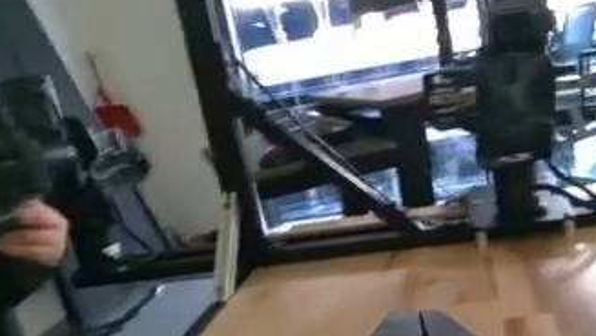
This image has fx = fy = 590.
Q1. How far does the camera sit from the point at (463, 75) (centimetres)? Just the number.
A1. 59.7

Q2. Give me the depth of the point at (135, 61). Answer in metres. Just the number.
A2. 3.354

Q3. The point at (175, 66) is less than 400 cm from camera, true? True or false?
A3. True

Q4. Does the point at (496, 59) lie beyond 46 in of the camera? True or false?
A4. False

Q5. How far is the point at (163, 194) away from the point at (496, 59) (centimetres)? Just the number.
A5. 315.4

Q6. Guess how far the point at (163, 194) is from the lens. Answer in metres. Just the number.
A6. 3.576

